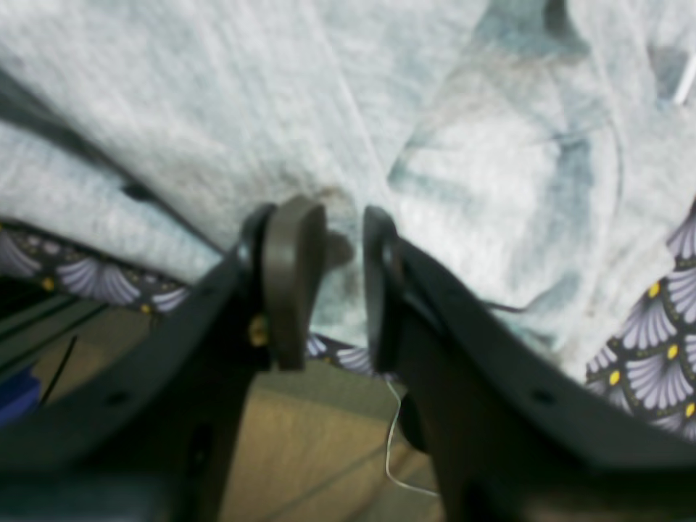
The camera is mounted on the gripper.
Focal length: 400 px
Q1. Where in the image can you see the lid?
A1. I can't tell, because I don't see any lid.

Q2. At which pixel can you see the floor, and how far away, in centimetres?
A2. (303, 435), 102.3cm

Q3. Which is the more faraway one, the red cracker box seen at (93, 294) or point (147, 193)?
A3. This photo doesn't show any red cracker box.

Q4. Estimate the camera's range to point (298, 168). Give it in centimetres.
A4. 11.1cm

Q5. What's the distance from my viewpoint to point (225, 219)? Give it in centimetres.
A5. 12.1cm

